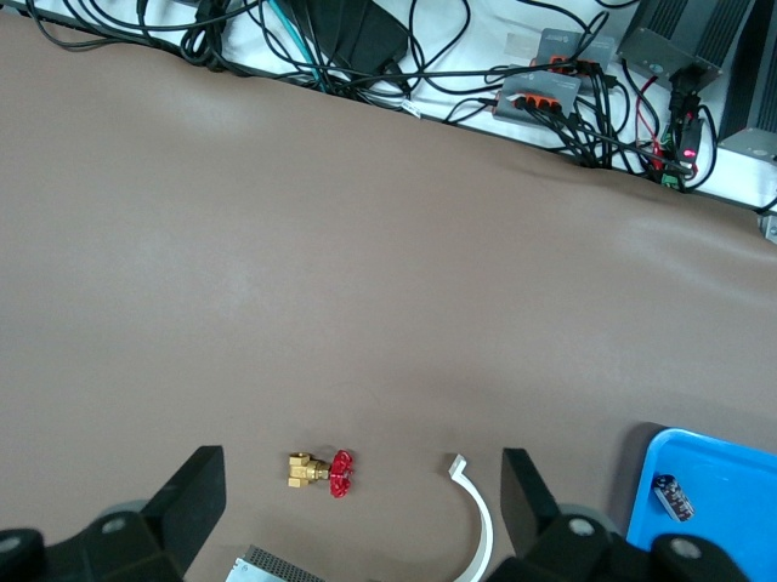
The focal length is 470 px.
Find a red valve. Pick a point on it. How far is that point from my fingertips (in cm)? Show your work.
Where the fingertips would meet: pixel (362, 473), depth ≈ 16.4 cm
Red valve: pixel (341, 469), depth ≈ 52.9 cm
Ahead = object depth - fingertip depth = 52.9 - 16.4 = 36.5 cm
Right of the fingertips ≈ -4.7 cm
Down from the fingertips ≈ 13.4 cm
Straight-line distance = sqrt(ahead^2 + right^2 + down^2) = sqrt(36.5^2 + (-4.7)^2 + 13.4^2) = 39.2 cm
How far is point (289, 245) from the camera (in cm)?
58.3
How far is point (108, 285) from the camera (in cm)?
56.5
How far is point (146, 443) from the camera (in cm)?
55.4
